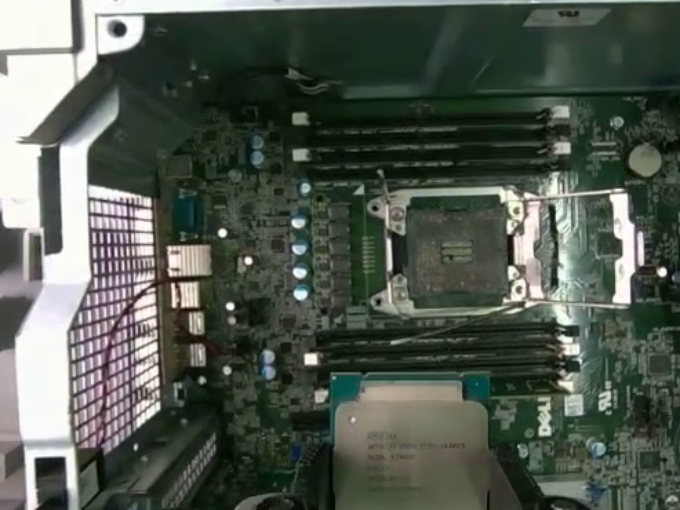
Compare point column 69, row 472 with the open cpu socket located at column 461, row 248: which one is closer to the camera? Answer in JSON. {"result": "point column 69, row 472"}
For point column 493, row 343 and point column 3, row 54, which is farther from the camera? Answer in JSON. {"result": "point column 493, row 343"}
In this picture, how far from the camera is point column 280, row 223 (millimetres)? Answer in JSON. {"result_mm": 325}
